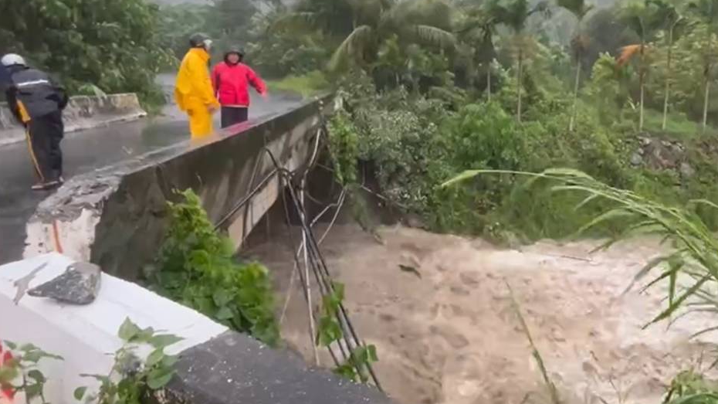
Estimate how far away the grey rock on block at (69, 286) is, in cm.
177.8
